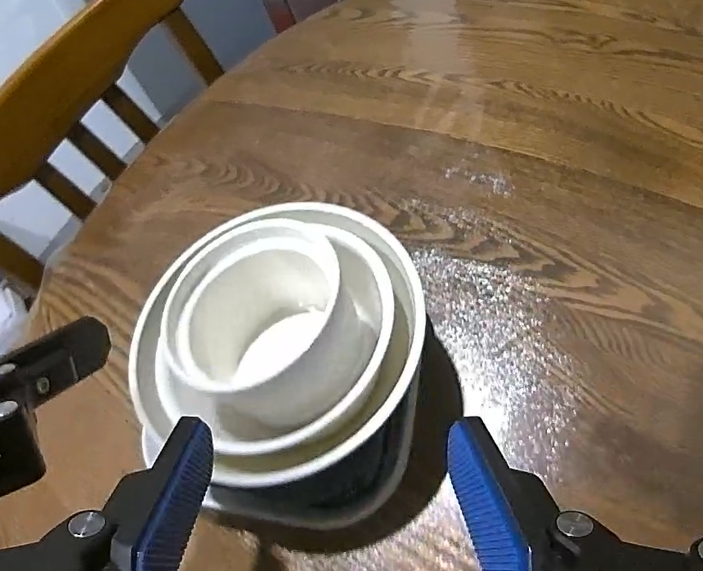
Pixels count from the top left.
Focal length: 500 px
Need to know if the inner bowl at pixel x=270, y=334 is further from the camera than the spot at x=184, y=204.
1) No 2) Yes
1
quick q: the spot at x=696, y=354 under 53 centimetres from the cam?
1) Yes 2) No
1
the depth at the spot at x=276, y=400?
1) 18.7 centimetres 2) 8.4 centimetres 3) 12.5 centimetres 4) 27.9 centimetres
1
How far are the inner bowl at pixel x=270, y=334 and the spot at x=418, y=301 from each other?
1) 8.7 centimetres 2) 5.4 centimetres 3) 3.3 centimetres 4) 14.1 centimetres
1
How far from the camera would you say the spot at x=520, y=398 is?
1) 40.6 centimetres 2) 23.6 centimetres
2
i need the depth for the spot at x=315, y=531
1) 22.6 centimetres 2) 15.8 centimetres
1
